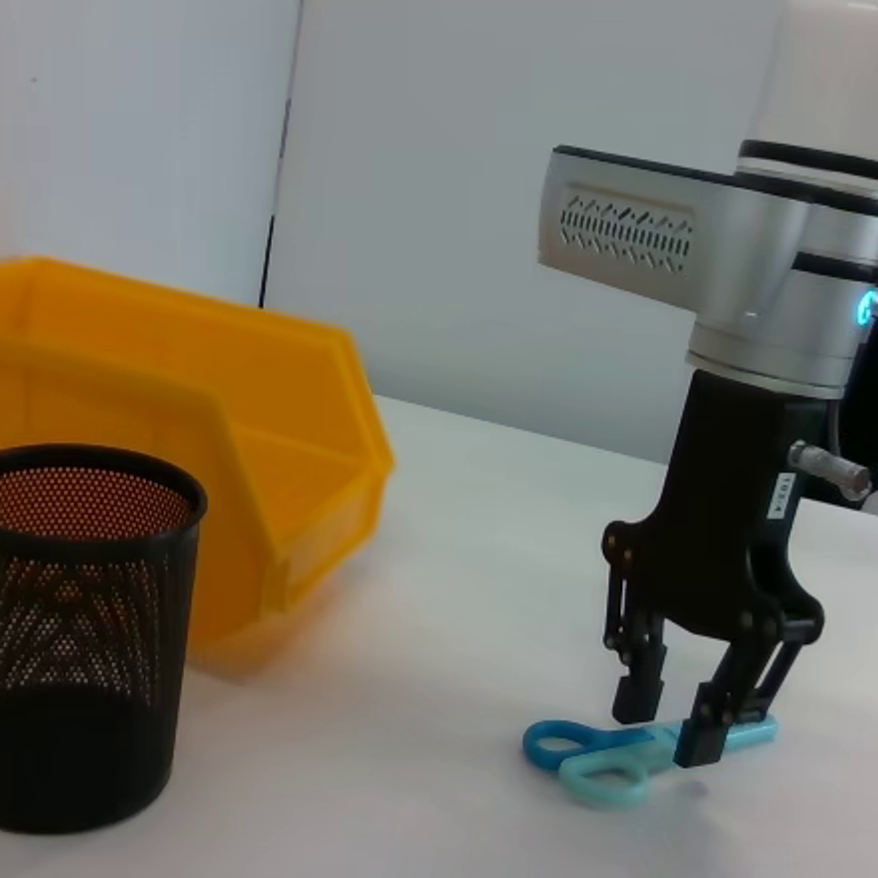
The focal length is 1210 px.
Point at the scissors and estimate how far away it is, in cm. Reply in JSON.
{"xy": [609, 751], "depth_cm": 47.1}
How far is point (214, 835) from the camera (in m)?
0.402
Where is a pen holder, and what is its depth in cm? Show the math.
Position in the image: (66, 627)
Opposite edges: (66, 834), (77, 445)
Size in the image = √((77 - 66)² + (834 - 445)²) = 389 px
True size ≈ 12.9 cm
Distance = focal length × true size / size in the image = 1210 × 12.9 / 389 = 40.1 cm
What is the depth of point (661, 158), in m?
0.857
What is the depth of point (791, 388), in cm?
39.7
